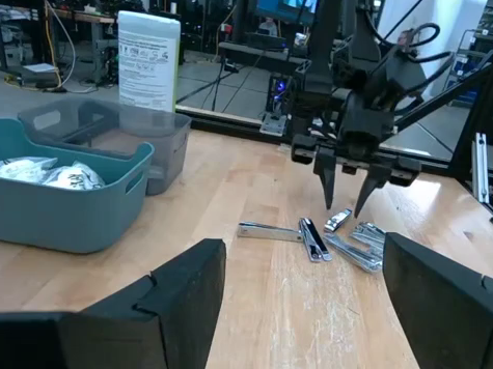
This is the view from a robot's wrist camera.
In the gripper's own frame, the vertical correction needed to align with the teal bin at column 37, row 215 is 7cm down.
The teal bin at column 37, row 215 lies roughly 29cm from the fingertips.
